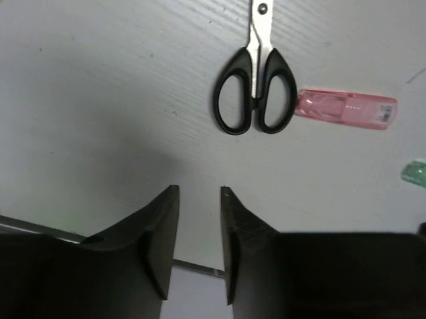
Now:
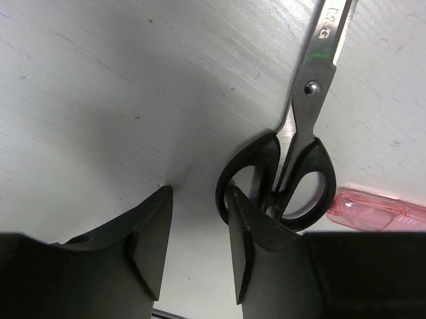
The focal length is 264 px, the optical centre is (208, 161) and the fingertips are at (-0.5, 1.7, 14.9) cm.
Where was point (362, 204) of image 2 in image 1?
[319, 95]
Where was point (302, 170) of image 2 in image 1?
[269, 75]
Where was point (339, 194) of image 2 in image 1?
[301, 93]
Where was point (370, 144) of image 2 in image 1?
[311, 48]
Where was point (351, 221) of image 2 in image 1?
[315, 111]
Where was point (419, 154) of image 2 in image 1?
[347, 49]
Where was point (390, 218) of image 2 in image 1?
[342, 102]
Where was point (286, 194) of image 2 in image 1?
[263, 97]
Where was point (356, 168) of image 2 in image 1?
[308, 70]
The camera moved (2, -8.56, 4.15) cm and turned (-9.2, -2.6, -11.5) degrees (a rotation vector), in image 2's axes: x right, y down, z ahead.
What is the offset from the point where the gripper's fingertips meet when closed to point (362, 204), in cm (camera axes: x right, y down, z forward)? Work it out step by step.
Match in image 1: (319, 95)
Lens distortion: small
With the camera's turn undone = (319, 95) rotated by (9.2, 2.6, 11.5) degrees = (355, 73)
Shift in y = 73 - 204 = -131 px
Pixels from centre = 73 - 161 = -88 px
Depth = (focal length · move down - pixels from centre · move ahead) / shift = (264 · (-8.56) - (-88) · 4.15) / (-131) = (-2259.84 - (-365.2)) / (-131) = -1894.64 / (-131) = 14.5 cm
Right of the camera = (x - centre x) · depth / focal length = (362 - 208) · 14.5 / 264 = 8.5 cm
Down from the camera = (y - centre y) · depth / focal length = (204 - 161) · 14.5 / 264 = 2.4 cm
Offset = (right, down, depth) - fingertips = (8.5, 2.4, 14.5) - (-0.5, 1.7, 14.9) = (9.0, 0.7, -0.4) cm
Between the fingers? no
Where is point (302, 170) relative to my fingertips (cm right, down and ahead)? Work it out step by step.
Match in image 1: (269, 75)
Lens distortion: small
With the camera's turn undone = (269, 75) rotated by (9.2, 2.6, 11.5) degrees = (308, 41)
Shift in y = 41 - 170 = -129 px
Pixels from centre = 41 - 161 = -120 px
Depth = (focal length · move down - pixels from centre · move ahead) / shift = (264 · (-8.56) - (-120) · 4.15) / (-129) = (-2259.84 - (-498)) / (-129) = -1761.84 / (-129) = 13.7 cm
Right of the camera = (x - centre x) · depth / focal length = (302 - 208) · 13.7 / 264 = 4.9 cm
Down from the camera = (y - centre y) · depth / focal length = (170 - 161) · 13.7 / 264 = 0.5 cm
Offset = (right, down, depth) - fingertips = (4.9, 0.5, 13.7) - (-0.5, 1.7, 14.9) = (5.4, -1.2, -1.2) cm
Between the fingers? no
